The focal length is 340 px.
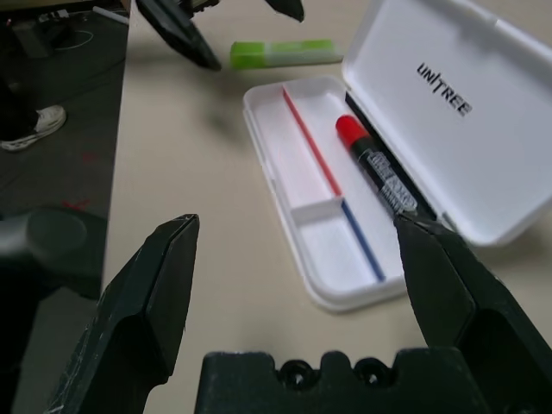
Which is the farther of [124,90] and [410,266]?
[124,90]

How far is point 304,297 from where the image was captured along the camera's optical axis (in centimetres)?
18.4

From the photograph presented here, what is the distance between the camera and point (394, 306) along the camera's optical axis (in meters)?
0.179

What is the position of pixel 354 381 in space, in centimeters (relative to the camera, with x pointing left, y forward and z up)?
(-1.4, 5.8, -3.0)

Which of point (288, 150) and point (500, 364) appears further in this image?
point (288, 150)

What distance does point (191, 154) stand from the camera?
25.7cm

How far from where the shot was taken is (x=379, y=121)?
0.828 ft

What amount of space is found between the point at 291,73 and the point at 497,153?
20.7cm

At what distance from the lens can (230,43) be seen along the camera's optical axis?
36.3 centimetres

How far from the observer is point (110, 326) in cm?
7.2

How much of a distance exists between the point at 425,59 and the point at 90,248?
373mm

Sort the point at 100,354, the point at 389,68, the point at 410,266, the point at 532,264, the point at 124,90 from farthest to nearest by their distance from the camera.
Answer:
1. the point at 124,90
2. the point at 389,68
3. the point at 532,264
4. the point at 410,266
5. the point at 100,354

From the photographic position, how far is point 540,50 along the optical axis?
0.509ft

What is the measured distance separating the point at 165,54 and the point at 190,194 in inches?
7.90

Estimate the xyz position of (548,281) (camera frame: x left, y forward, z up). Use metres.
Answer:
(-0.153, 0.184, -0.041)

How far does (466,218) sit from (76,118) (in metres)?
1.541

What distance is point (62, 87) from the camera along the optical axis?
1533 mm

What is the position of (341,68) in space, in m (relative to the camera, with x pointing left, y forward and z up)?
(-0.068, 0.330, 0.135)

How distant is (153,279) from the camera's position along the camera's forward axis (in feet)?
0.275

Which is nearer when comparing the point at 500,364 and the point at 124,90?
the point at 500,364

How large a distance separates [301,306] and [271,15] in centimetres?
36.3

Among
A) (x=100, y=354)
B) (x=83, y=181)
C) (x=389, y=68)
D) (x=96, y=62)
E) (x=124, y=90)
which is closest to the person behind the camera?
(x=100, y=354)

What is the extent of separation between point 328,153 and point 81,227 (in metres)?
0.298
